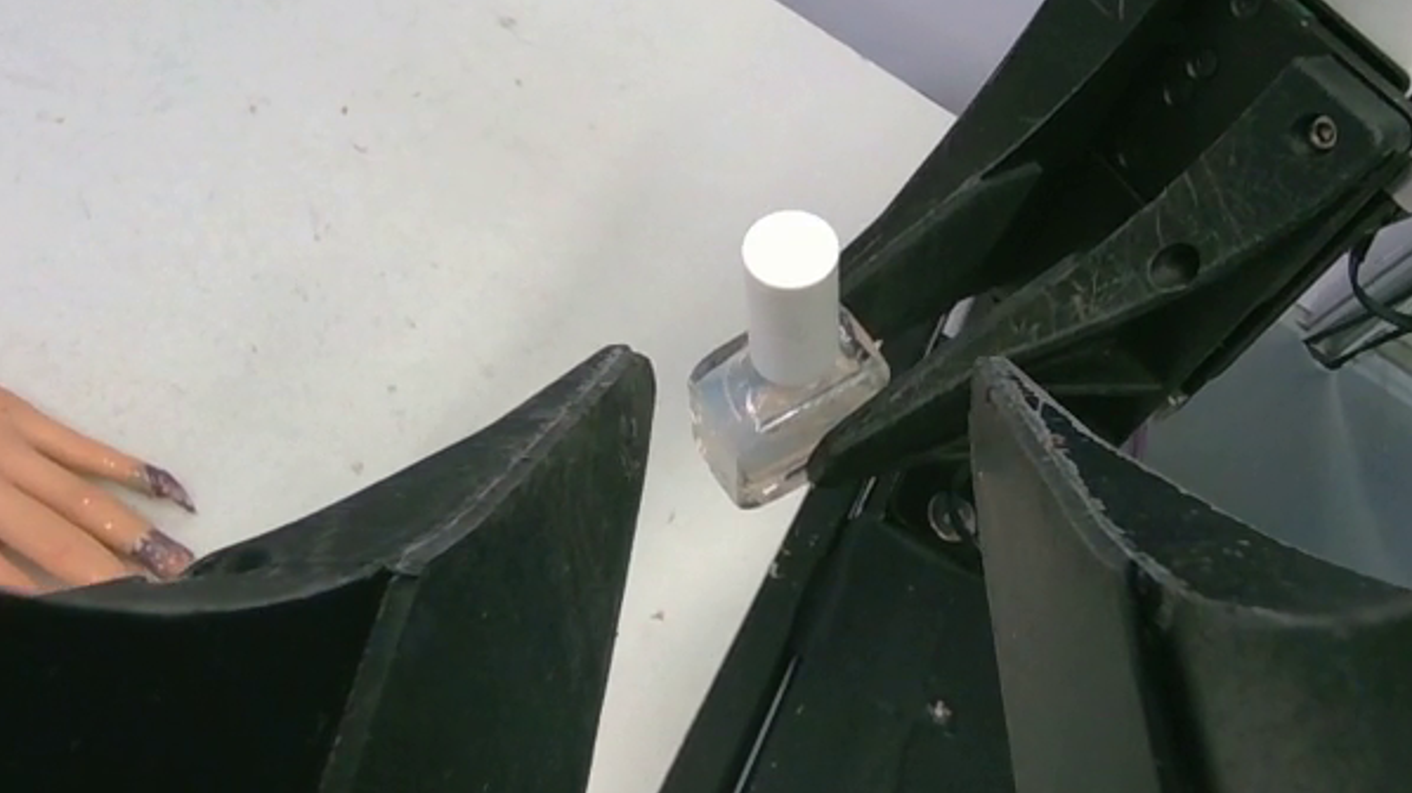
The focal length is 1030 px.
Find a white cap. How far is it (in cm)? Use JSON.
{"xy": [792, 239], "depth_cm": 16.0}
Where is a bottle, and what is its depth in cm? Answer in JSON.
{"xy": [792, 374], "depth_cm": 17.9}
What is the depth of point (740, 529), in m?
0.532
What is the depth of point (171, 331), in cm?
47.1
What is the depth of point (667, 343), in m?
0.578
